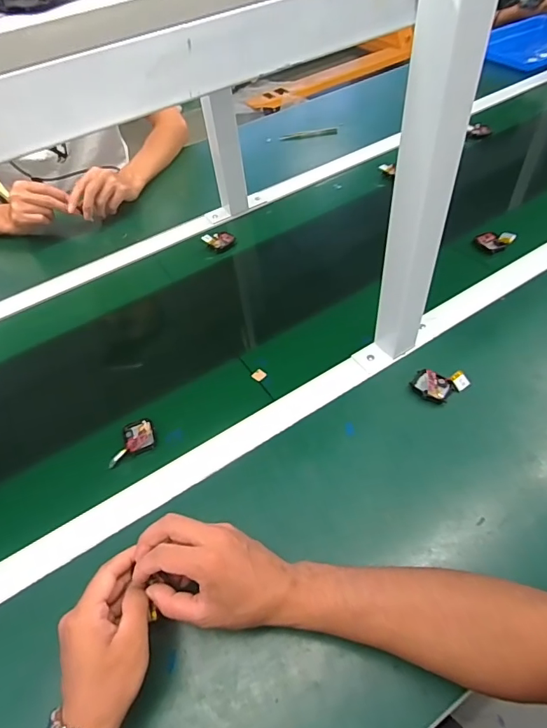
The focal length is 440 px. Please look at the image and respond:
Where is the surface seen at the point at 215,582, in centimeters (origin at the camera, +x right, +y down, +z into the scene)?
(-4.5, 17.3, 35.1)

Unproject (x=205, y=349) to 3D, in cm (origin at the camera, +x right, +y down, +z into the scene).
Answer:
(-21.0, -4.4, 136.2)

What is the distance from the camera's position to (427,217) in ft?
1.40

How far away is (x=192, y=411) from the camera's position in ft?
1.86

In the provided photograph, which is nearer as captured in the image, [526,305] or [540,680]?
[540,680]

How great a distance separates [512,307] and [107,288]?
3.093 ft

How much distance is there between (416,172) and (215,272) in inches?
36.78

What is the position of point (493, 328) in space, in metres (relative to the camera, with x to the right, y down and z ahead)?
(0.299, -0.049, 0.602)

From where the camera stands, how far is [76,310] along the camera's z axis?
114.5 centimetres

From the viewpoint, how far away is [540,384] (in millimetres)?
547

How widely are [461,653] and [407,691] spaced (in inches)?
2.65

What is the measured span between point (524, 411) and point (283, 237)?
20.78 inches

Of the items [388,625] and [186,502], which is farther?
[186,502]

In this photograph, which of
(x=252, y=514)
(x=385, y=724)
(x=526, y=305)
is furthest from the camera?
(x=526, y=305)

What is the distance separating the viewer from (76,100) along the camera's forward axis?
0.25 m

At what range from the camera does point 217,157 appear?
0.74m

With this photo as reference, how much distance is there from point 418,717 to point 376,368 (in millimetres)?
354

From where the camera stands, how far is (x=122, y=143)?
1068 millimetres

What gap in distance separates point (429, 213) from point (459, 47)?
134 millimetres

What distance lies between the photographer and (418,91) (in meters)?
0.36

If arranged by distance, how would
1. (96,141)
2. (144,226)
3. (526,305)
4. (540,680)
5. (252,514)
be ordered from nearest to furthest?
(540,680), (252,514), (526,305), (144,226), (96,141)

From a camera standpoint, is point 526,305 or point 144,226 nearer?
point 526,305

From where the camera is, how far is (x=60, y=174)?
3.210 ft
